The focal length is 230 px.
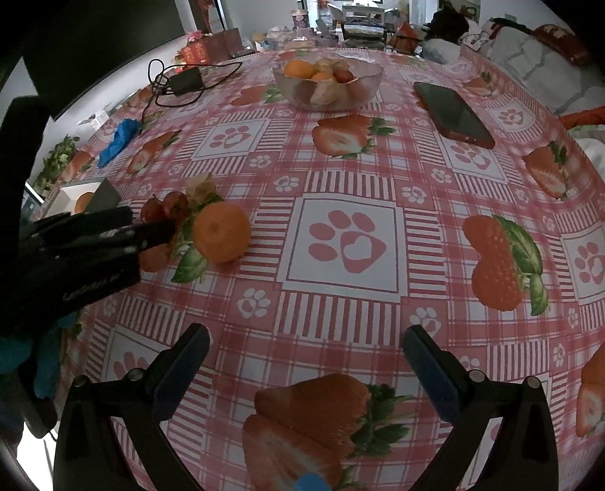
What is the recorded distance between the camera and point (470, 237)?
13.4 cm

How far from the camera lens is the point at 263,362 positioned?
11.2cm

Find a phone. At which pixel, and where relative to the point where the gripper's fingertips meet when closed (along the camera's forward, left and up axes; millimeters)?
(451, 113), offset (72, -177, 212)

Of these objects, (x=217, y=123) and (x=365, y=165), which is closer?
(x=365, y=165)

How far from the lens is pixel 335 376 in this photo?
10.5 cm

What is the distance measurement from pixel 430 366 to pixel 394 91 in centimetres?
33.2

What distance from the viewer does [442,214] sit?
14.4cm

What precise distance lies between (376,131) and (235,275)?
7.23 inches

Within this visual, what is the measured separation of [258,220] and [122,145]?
33.0cm

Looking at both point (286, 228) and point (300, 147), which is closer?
point (286, 228)

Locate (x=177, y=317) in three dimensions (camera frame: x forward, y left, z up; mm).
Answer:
(129, 81, -38)

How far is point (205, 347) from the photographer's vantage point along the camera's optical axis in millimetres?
101

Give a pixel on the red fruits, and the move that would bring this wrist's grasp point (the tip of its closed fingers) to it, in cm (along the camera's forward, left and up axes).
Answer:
[170, 204], offset (2.3, 10.3, 7.7)

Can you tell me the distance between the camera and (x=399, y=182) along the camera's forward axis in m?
0.162

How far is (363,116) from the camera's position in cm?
21.3

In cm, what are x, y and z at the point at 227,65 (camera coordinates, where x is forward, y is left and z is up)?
(41.0, 19.2, 47.9)

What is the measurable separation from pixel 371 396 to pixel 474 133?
0.272 m

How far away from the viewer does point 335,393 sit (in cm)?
10.1

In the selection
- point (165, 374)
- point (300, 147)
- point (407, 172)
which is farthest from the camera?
point (300, 147)
